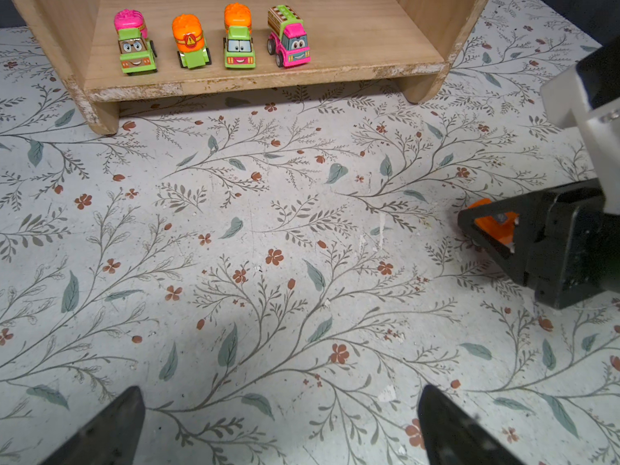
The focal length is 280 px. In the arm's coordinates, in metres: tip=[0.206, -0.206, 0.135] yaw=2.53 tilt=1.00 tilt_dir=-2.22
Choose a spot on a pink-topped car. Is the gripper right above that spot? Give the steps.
Pink-topped car: at (286, 42)
Going straight down, the gripper lands at: (268, 412)
Error right in the picture ≈ 0.011 m
Error up in the picture ≈ 0.285 m
Picture right, in the arm's axes = (cos(yaw), sin(yaw)) = (cos(2.53), sin(2.53)) = (-0.819, 0.574)
Picture up, in the arm's axes = (-sin(yaw), cos(yaw)) = (-0.574, -0.819)
Move = error right × picture right + error up × picture up = 0.011 × (-0.819, 0.574) + 0.285 × (-0.574, -0.819) = (-0.173, -0.227) m
Target = tip + move = (0.206, -0.206) + (-0.173, -0.227) = (0.033, -0.433) m
Distance to move = √((-0.173)² + (-0.227)²) = 0.285 m
Lined up (within 0.02 m)? 0.285 ≥ 0.02, so no
